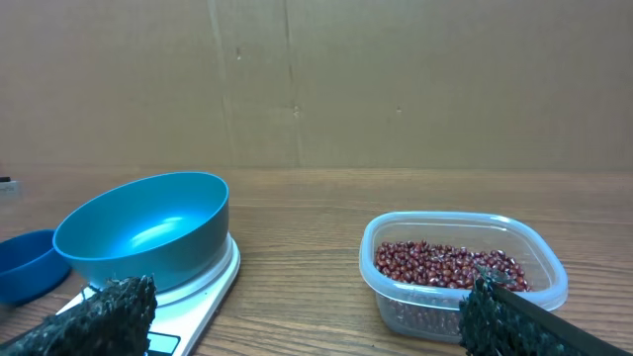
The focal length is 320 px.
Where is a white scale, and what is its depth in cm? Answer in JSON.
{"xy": [190, 302], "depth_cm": 31.5}
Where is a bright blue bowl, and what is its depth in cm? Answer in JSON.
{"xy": [148, 230], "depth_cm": 39.4}
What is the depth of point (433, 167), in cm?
60.2
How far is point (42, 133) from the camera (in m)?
0.764
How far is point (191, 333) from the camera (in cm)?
28.3
